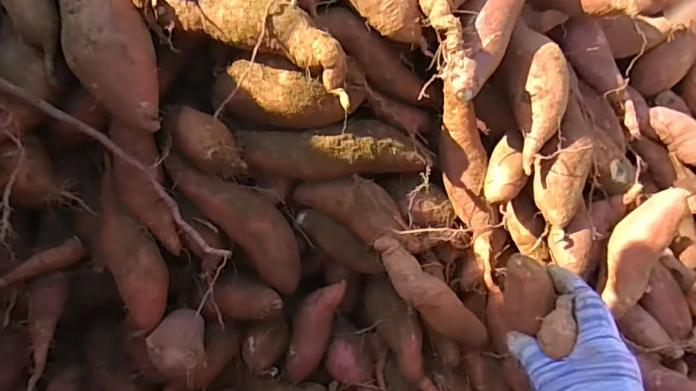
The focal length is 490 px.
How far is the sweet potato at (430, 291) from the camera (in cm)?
45.7
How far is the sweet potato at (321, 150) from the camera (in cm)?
46.5
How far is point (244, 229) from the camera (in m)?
0.426
